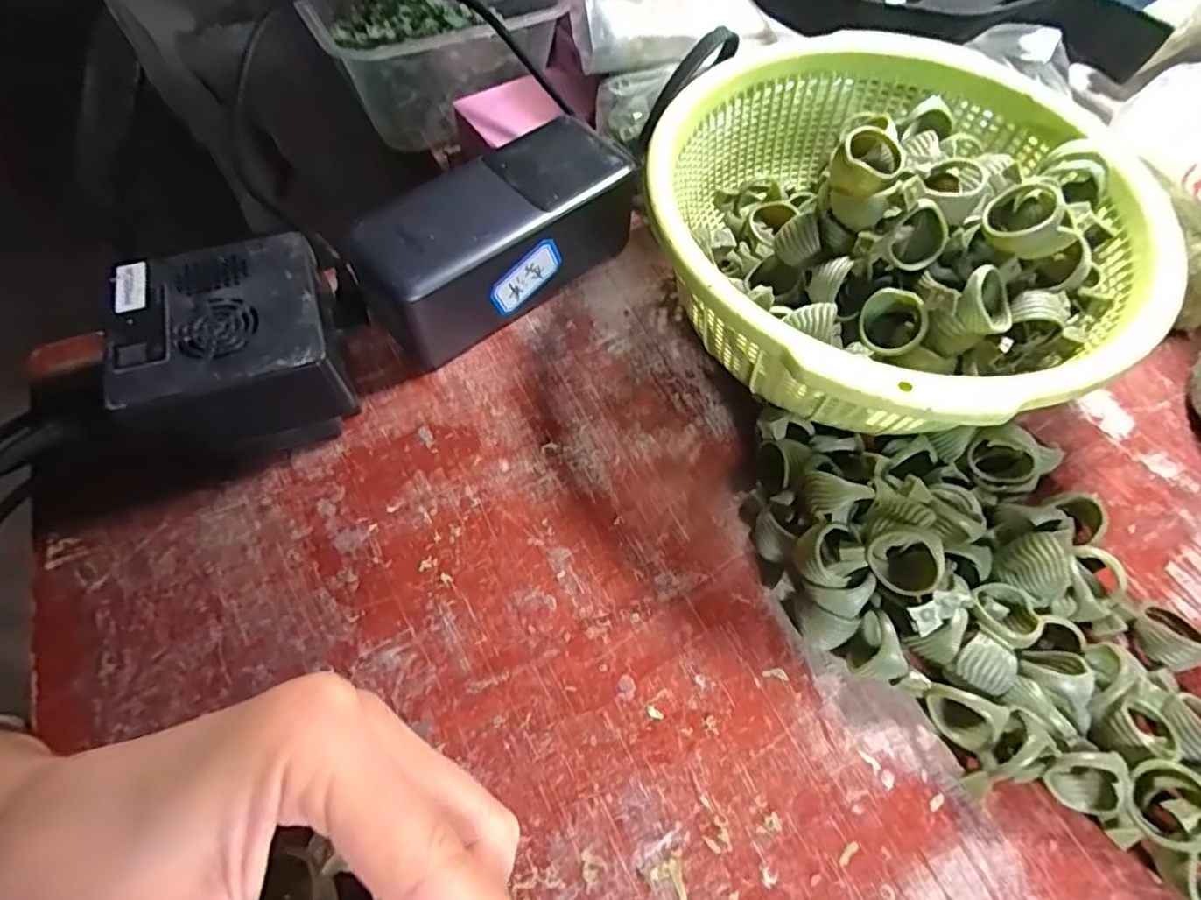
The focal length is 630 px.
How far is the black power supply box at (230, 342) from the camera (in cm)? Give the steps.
Edges: (102, 397), (358, 397)
Actual span ≈ 10.6 cm
Span in the image = 358 − 102 = 256 px
Distance = focal length × actual span ÷ span in the image = 630 × 10.6 ÷ 256 = 26.1 cm
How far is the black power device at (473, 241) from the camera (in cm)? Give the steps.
Edges: (368, 314), (631, 156)
Actual span ≈ 14.3 cm
Span in the image = √((631 − 368)² + (314 − 156)²) = 307 px
Distance = focal length × actual span ÷ span in the image = 630 × 14.3 ÷ 307 = 29.3 cm
